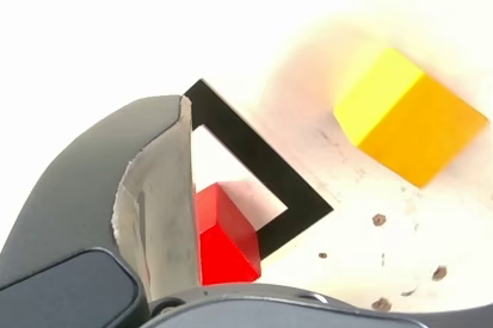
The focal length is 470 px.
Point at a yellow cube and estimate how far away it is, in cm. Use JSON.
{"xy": [398, 113], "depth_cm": 19.0}
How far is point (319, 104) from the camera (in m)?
0.234
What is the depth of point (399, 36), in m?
0.217
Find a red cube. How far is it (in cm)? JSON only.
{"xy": [230, 259], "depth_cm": 23.0}
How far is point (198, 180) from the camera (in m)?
0.258
